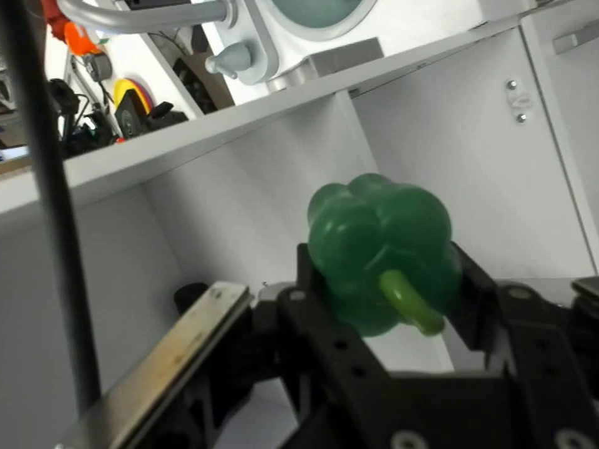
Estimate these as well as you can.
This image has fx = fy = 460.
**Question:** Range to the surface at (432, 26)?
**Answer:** Roughly 354 mm.

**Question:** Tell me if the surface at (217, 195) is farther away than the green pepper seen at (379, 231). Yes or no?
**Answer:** Yes.

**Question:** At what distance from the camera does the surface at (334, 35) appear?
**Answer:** Roughly 418 mm.

